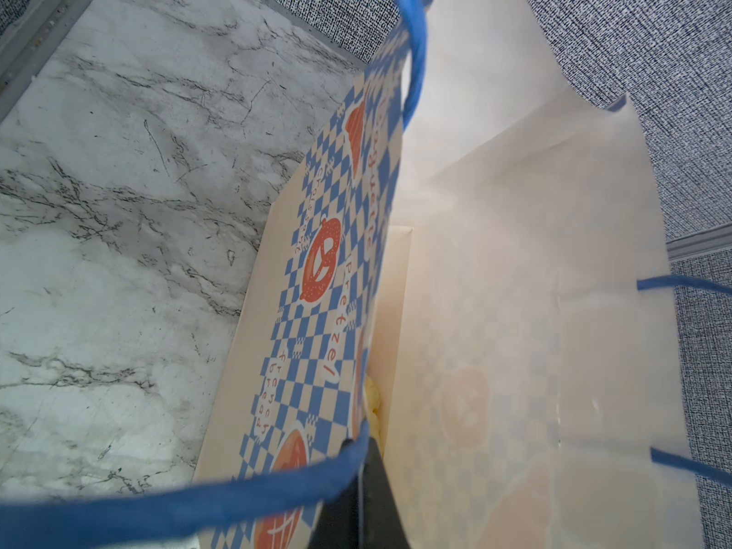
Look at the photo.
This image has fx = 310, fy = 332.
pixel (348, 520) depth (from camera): 6 centimetres.
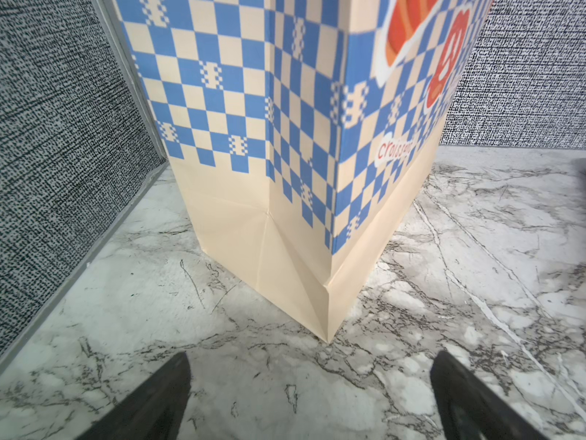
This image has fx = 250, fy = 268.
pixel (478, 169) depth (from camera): 33 centimetres.
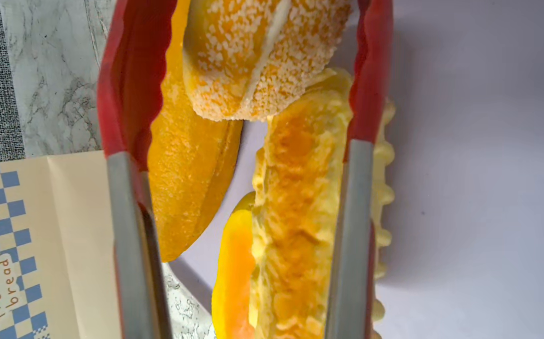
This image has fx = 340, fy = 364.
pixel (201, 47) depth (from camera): 12 centimetres.
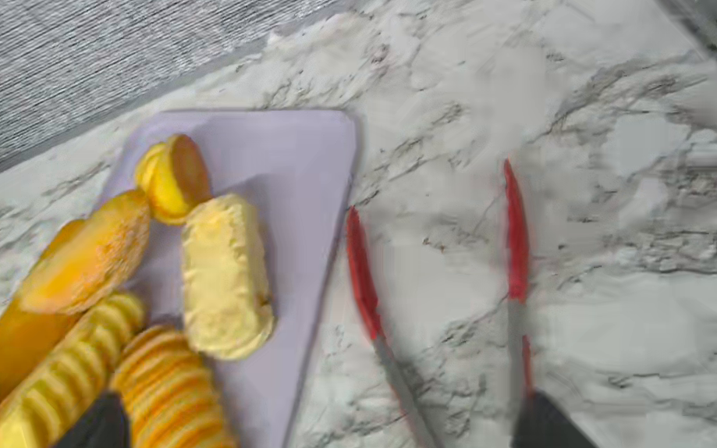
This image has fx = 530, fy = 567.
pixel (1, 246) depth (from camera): 56 centimetres.
